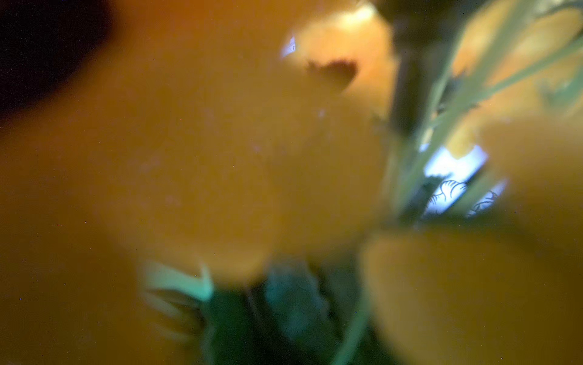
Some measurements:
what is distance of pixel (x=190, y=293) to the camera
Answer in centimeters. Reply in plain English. Estimated at 10.1 centimetres.
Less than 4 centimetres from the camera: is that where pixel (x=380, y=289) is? no
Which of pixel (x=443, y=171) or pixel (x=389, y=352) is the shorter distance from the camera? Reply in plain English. It looks like pixel (x=389, y=352) is nearer.
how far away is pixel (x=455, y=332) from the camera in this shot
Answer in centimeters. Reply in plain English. It's roughly 8.0 centimetres from the lens.
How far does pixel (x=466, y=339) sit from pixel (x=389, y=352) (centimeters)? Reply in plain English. Looks like 2.9 centimetres.
